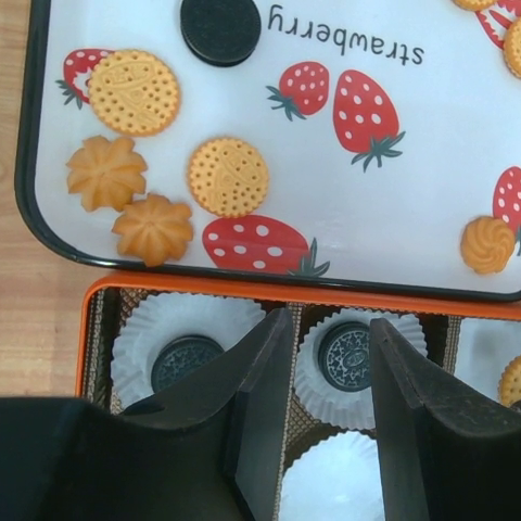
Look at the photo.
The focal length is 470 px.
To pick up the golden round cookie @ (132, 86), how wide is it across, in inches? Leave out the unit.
1.9
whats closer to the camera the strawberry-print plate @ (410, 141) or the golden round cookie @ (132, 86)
golden round cookie
